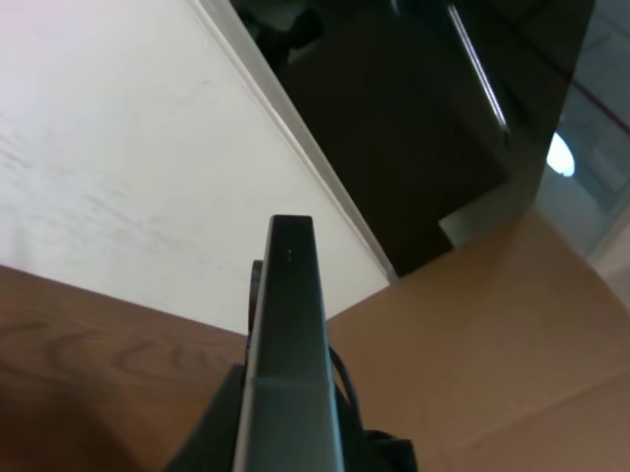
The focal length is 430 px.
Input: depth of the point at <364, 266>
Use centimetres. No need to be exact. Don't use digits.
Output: Ninety-nine centimetres
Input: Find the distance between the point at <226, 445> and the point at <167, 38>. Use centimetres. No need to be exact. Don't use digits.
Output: Thirty-six centimetres
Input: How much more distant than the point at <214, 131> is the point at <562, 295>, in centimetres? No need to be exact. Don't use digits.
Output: Fifty-five centimetres
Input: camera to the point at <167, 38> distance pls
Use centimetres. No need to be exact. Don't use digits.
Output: Thirty-four centimetres
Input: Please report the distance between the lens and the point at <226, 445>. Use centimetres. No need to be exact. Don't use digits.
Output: Six centimetres
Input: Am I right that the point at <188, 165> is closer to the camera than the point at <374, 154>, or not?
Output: Yes
